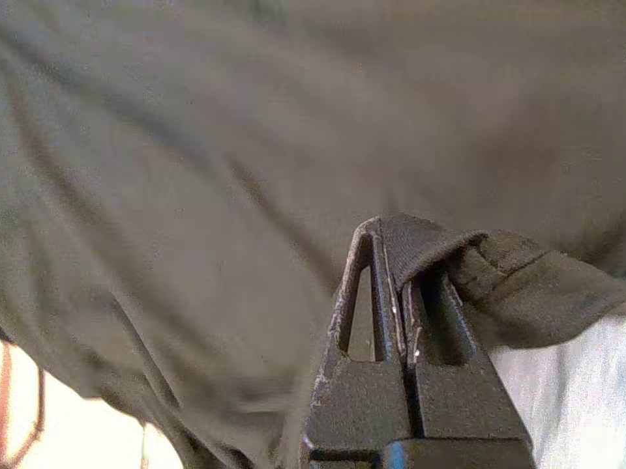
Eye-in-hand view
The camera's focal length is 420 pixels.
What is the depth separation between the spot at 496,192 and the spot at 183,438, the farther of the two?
99 mm.
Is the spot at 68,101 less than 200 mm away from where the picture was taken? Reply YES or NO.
NO.
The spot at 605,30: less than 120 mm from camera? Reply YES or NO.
NO.
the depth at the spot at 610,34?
155 mm.
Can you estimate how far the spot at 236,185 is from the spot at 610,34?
197 mm.
